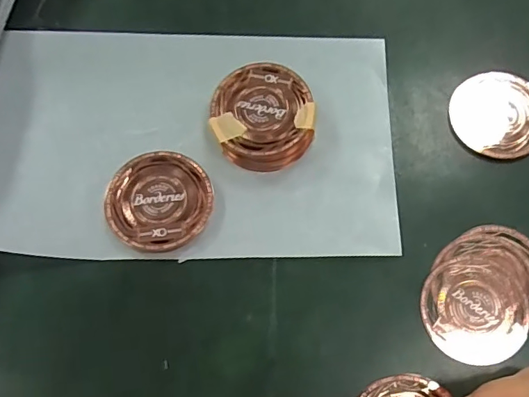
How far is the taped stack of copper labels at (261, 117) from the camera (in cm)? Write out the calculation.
Edge pixels: (261, 62), (261, 172)
Physical size ≈ 6.7 cm
Size in pixels = 172 − 62 = 110 px
Focal length ≈ 470 px
Distance = focal length × physical size ÷ size in pixels = 470 × 6.7 ÷ 110 = 28.6 cm
